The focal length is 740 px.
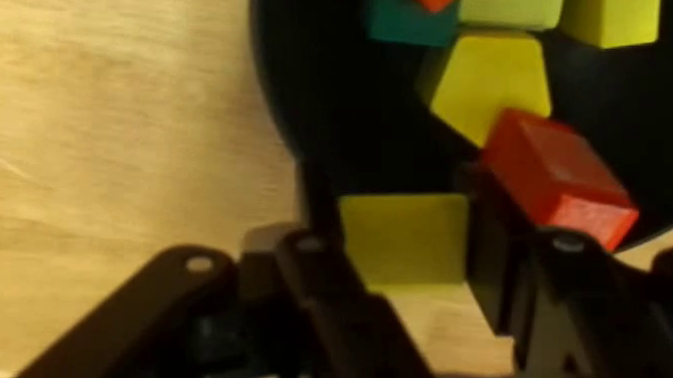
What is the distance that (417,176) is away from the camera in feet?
0.861

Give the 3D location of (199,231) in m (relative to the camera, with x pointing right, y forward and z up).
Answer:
(-0.057, 0.301, -0.018)

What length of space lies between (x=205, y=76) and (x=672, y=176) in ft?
0.541

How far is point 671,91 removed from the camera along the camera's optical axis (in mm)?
263

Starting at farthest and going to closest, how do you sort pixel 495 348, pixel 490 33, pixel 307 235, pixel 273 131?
pixel 495 348 → pixel 273 131 → pixel 490 33 → pixel 307 235

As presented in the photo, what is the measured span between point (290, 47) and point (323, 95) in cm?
2.6

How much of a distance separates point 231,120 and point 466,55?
95mm

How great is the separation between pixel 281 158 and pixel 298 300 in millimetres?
186

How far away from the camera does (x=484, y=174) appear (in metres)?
0.163

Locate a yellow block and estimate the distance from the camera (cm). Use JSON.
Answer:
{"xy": [404, 238], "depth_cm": 16.0}

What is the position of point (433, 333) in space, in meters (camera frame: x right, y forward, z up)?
(0.041, 0.331, -0.063)

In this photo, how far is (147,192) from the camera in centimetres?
29.2

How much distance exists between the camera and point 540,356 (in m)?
0.123

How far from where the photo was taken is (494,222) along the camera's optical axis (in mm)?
146

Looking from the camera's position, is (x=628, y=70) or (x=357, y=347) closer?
(x=357, y=347)

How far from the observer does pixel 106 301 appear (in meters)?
0.108

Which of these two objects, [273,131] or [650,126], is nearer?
[650,126]

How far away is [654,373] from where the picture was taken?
9.3 cm
